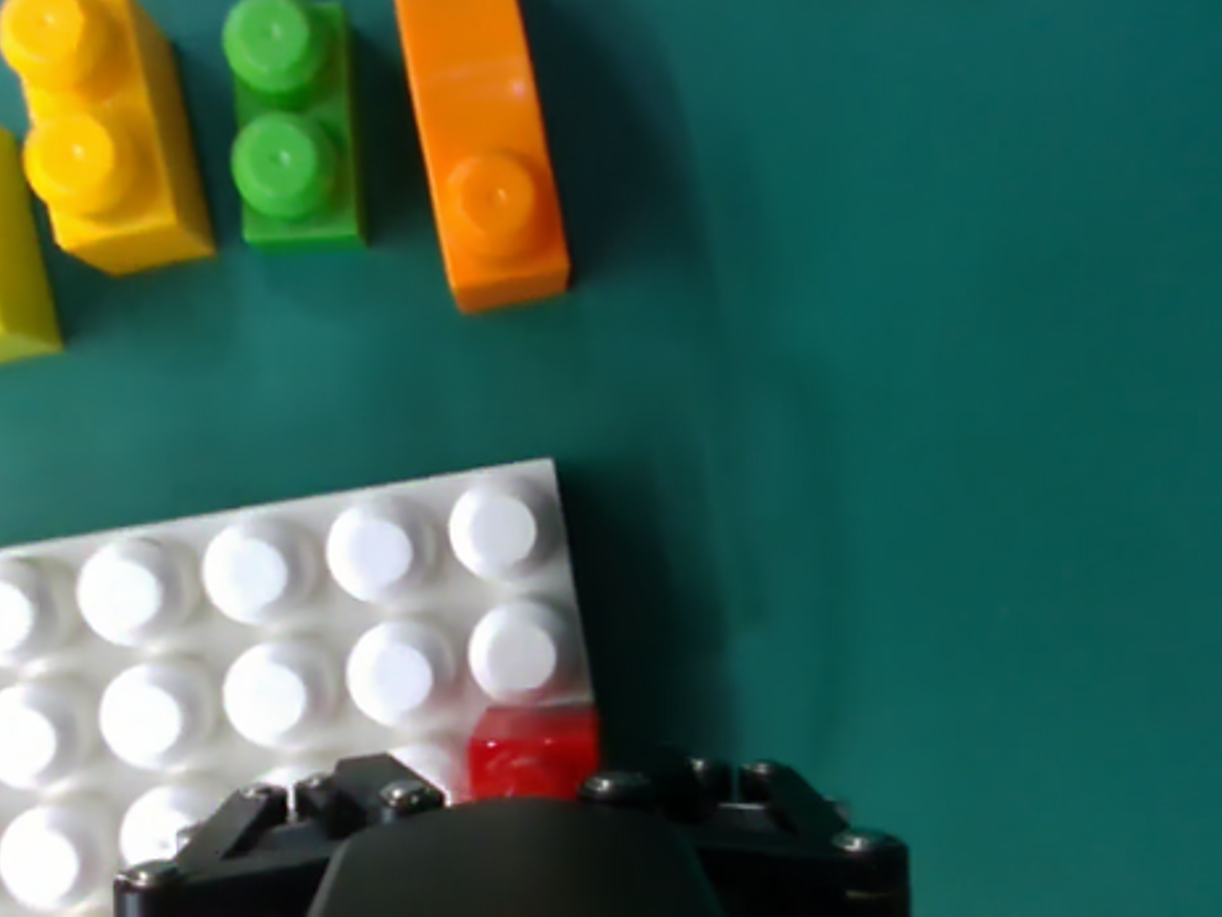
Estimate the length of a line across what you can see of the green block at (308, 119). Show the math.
Real span ≈ 3.1 cm
Endpoints: (237, 124), (353, 116)
Span in the image = √((353 − 237)² + (124 − 116)²) = 116 px
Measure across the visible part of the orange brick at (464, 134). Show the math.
Real span ≈ 3.0 cm
Endpoints: (421, 143), (540, 120)
Span in the image = √((540 − 421)² + (143 − 120)²) = 121 px
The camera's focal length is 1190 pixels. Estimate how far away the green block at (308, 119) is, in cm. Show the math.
Depth = focal length × real span / span in the image = 1190 × 3.1 / 116 = 31.8 cm
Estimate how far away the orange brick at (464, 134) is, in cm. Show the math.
Depth = focal length × real span / span in the image = 1190 × 3.0 / 121 = 29.5 cm
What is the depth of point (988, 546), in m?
0.334
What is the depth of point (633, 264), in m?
0.337
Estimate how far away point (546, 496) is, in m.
0.304
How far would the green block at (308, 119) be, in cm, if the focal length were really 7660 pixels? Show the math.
Depth = focal length × real span / span in the image = 7660 × 3.1 / 116 = 204.7 cm
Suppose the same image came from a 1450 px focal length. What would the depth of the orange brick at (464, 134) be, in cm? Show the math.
Depth = focal length × real span / span in the image = 1450 × 3.0 / 121 = 36.0 cm
